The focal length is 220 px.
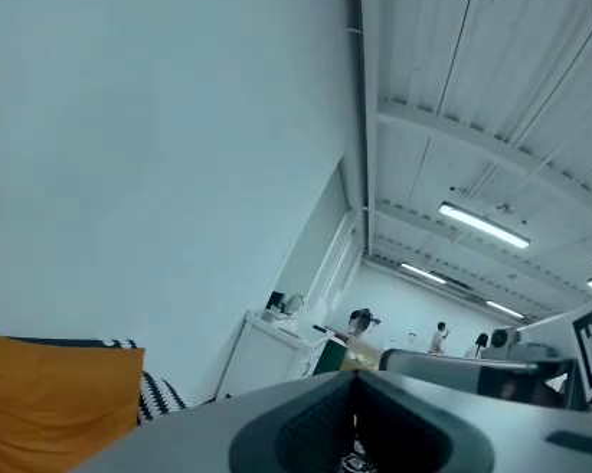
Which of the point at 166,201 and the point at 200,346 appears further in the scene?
the point at 200,346

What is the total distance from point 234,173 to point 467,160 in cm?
213.0

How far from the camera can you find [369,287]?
476.5 centimetres

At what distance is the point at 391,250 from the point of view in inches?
171.08

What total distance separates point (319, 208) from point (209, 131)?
1753mm

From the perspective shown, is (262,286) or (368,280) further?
(368,280)

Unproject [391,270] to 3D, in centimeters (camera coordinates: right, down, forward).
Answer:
(221.3, 77.6, 469.5)

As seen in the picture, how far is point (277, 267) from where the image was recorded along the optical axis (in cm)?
168.7

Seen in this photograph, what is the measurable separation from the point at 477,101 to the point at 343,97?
104.9 cm

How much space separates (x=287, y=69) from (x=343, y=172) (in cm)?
175.1

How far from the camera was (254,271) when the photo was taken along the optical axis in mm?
1434

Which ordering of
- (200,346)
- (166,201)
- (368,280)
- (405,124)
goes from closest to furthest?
(166,201) < (200,346) < (405,124) < (368,280)

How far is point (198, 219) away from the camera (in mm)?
935

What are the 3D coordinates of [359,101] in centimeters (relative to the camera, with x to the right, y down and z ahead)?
(53.0, -129.1, 185.6)

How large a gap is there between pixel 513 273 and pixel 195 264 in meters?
4.775

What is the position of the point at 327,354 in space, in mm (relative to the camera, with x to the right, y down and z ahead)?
(342, 1455, 2430)

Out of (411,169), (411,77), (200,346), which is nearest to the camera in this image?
(200,346)

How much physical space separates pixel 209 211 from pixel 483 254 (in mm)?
3656

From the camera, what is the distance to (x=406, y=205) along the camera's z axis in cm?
312.3

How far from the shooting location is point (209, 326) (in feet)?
3.873

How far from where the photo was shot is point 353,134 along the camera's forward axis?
2.039 m

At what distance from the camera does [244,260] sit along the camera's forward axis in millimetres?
1306

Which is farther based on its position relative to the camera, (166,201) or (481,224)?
(481,224)
